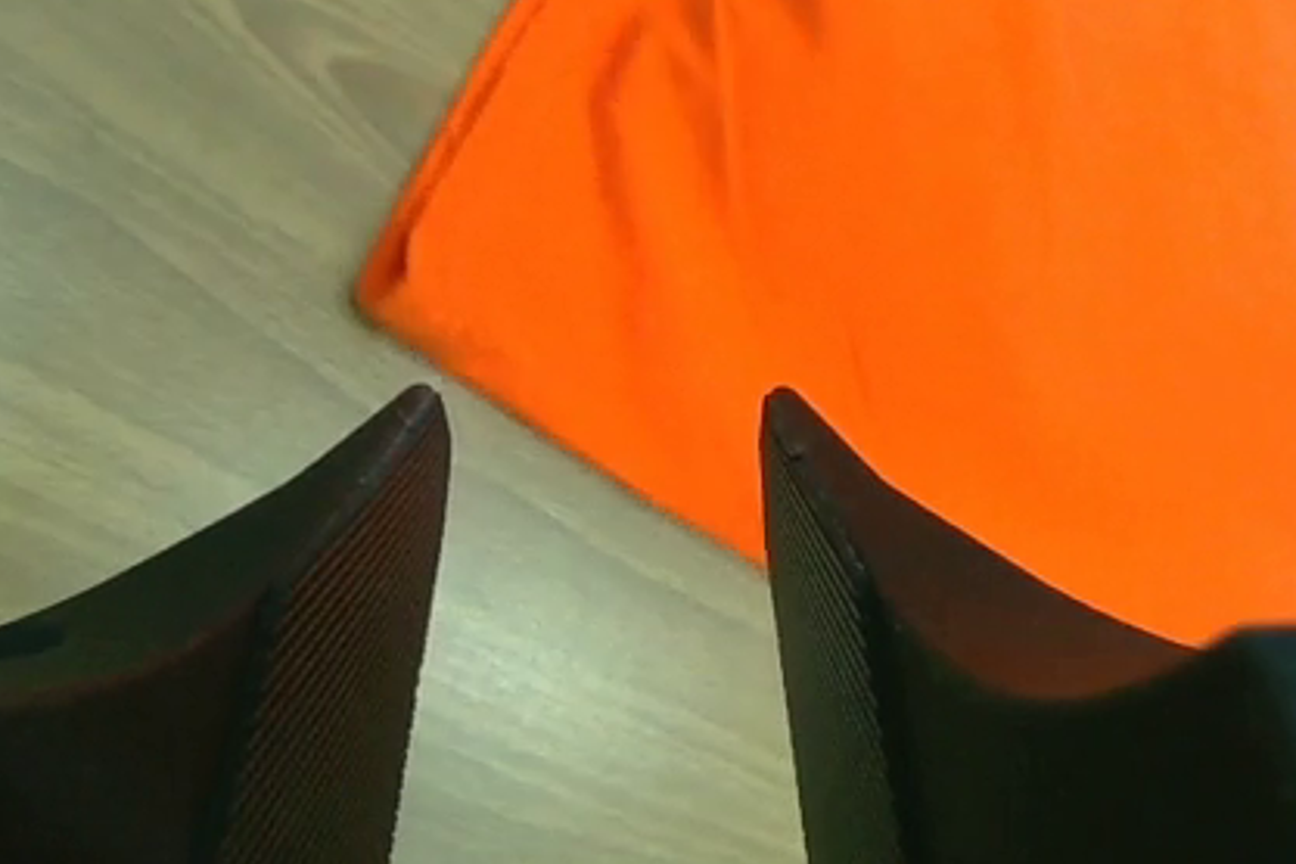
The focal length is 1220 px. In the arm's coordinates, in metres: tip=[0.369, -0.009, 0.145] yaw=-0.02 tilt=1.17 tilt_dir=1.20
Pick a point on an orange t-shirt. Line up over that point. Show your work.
Orange t-shirt: pixel (955, 88)
Where the gripper would land: (227, 444)
Offset right in the image ≈ 0.218 m
Offset up in the image ≈ 0.113 m
Image right, in the arm's axes = (cos(yaw), sin(yaw)) = (cos(-0.02), sin(-0.02)) = (1.000, -0.020)
Image up, in the arm's axes = (-sin(yaw), cos(yaw)) = (0.020, 1.000)
Move = offset right × image right + offset up × image up = 0.218 × (1.000, -0.020) + 0.113 × (0.020, 1.000) = (0.220, 0.109) m
New position = tip + move = (0.369, -0.009) + (0.220, 0.109) = (0.589, 0.100) m
Length of the move = √(0.220² + 0.109²) = 0.246 m
Lined up to begin with (within 0.02 m)? 0.246 ≥ 0.02, so no
